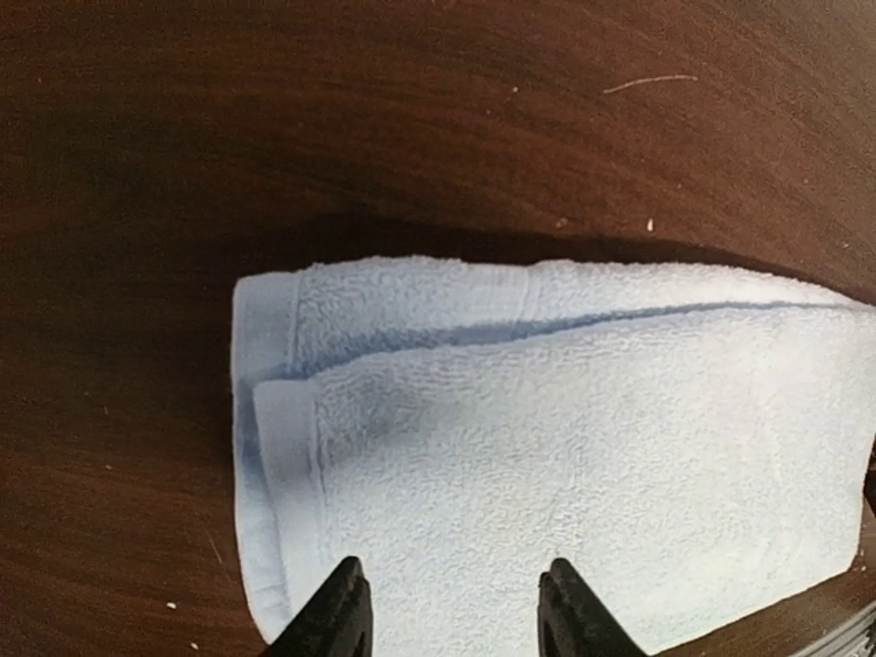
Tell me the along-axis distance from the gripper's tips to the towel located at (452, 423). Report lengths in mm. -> 49 millimetres
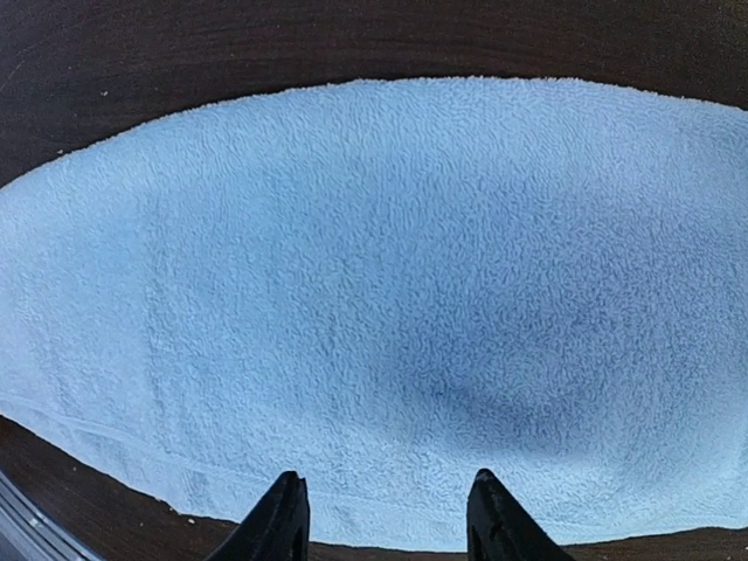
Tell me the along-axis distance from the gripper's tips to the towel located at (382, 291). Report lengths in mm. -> 55 millimetres
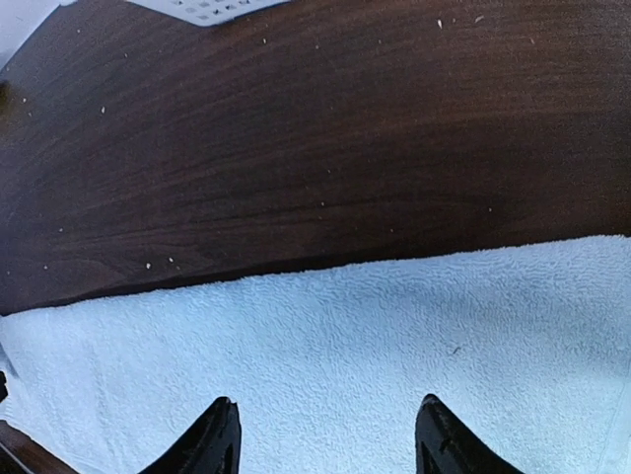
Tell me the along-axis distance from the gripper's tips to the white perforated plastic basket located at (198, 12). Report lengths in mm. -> 151 millimetres
